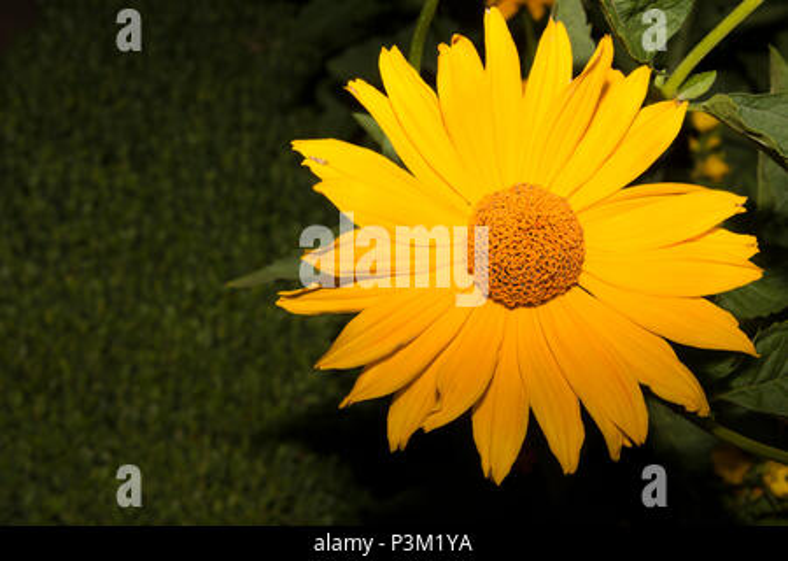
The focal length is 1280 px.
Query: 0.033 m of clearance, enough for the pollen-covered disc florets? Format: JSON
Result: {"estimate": true}
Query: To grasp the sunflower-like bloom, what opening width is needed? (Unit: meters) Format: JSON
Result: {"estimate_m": 0.069}
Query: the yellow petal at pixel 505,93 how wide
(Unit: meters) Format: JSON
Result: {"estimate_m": 0.008}
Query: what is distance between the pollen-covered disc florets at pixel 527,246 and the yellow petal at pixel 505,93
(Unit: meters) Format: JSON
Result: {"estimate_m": 0.024}
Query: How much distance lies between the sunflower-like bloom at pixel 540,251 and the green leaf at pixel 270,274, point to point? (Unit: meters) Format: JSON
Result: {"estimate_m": 0.061}
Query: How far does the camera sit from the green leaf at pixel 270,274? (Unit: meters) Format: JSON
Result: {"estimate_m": 0.238}
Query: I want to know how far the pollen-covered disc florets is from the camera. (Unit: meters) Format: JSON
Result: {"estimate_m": 0.197}
